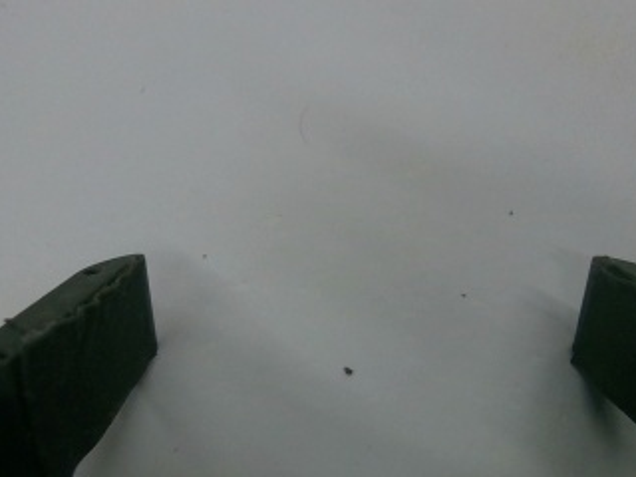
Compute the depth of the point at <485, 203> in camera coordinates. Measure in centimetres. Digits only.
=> 11.5
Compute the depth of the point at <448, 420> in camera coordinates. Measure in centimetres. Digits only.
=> 9.4
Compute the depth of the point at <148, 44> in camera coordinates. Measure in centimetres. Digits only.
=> 13.9
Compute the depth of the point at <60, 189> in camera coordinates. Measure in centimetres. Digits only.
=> 11.8
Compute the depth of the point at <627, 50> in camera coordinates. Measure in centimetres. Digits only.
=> 13.5
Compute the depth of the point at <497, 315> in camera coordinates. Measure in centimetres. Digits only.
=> 10.5
